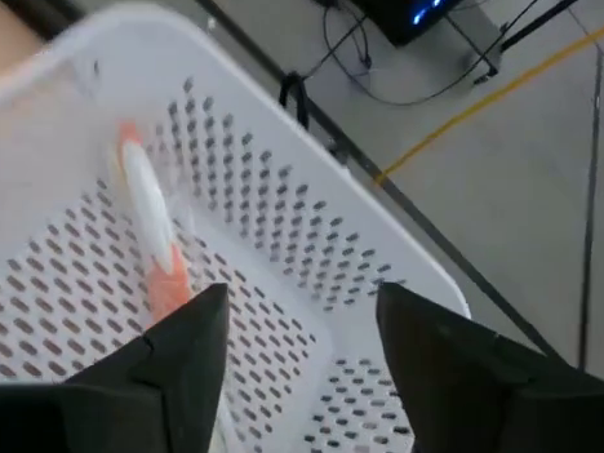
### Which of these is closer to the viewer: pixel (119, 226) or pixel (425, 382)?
Pixel (425, 382)

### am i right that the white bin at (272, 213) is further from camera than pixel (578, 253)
No

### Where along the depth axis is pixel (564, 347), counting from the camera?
2.037 m

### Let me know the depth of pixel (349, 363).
0.220 m

